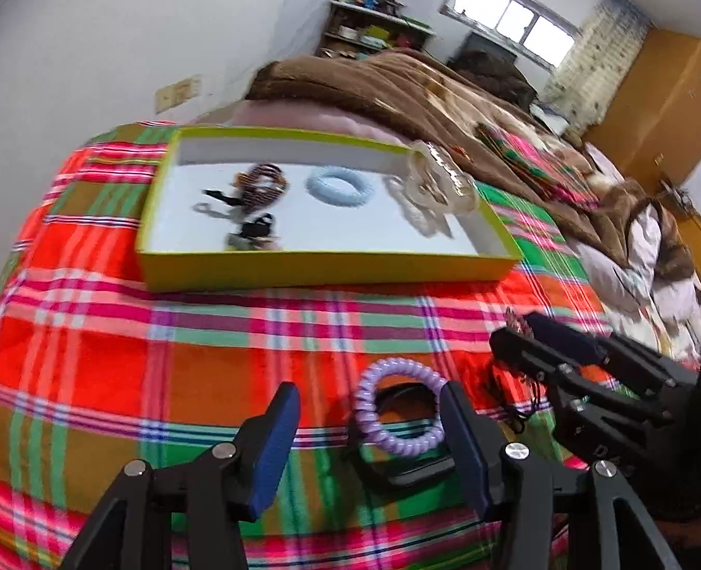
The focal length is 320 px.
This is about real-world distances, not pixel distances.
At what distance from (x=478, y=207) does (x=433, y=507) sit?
0.26 meters

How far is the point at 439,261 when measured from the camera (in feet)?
0.69

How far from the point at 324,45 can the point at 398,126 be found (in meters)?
2.03

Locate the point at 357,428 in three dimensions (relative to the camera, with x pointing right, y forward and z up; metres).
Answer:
(0.003, 0.137, -0.066)

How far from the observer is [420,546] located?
0.372 feet

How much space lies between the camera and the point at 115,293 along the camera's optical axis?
0.479 ft

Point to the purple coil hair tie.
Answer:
(399,408)

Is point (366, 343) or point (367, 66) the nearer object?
point (366, 343)

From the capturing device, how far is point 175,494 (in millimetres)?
60

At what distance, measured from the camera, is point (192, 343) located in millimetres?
148

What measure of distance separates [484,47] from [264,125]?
2.32 metres

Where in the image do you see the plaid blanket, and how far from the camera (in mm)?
(114, 354), 127 mm

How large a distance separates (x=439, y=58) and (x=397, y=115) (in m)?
2.23

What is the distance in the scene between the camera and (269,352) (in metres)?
0.16

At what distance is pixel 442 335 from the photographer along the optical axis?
0.663ft

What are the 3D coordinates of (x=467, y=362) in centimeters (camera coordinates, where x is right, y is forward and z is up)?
(7.6, 19.4, -5.0)

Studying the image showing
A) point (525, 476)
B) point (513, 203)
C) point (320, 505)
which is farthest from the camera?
point (513, 203)

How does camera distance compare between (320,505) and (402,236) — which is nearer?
(320,505)

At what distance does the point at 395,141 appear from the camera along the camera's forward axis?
433 millimetres
